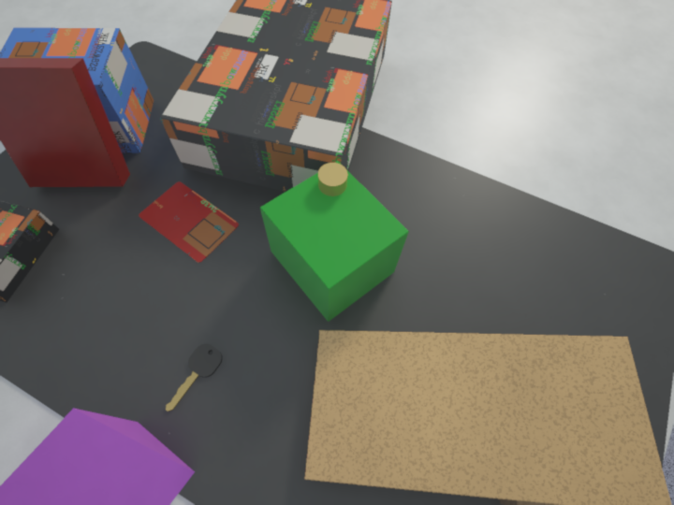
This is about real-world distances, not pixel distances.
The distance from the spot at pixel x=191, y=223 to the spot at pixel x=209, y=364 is 5.5 inches.
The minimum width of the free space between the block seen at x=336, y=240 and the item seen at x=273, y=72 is 0.3 inches.
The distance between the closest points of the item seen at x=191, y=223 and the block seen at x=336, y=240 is 1.7 inches.
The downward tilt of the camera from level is 62°.
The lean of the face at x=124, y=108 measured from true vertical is 0°.
